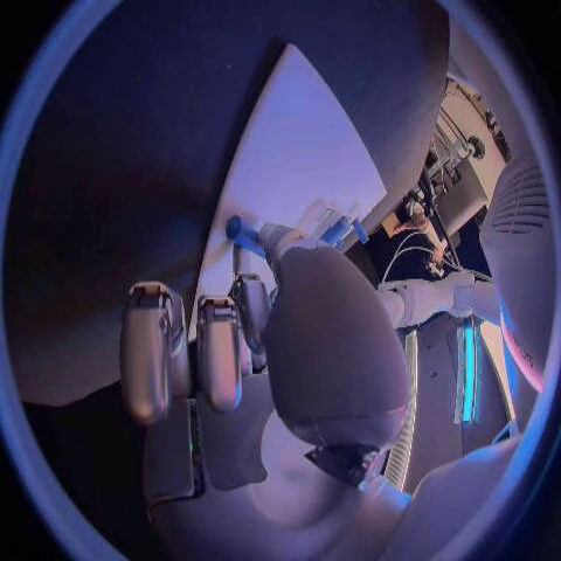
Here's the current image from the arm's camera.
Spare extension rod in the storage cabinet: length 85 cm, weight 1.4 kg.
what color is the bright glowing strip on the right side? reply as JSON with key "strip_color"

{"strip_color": "cyan"}

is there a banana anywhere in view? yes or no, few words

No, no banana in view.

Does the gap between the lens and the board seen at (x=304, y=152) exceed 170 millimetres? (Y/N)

N.

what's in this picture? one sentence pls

A round fisheye view of a robot hand with metallic grey fingers in front of a pale flat surface with a few small blue items, with cables and equipment in the background.

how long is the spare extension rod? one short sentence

The spare extension rod is 85 cm long.

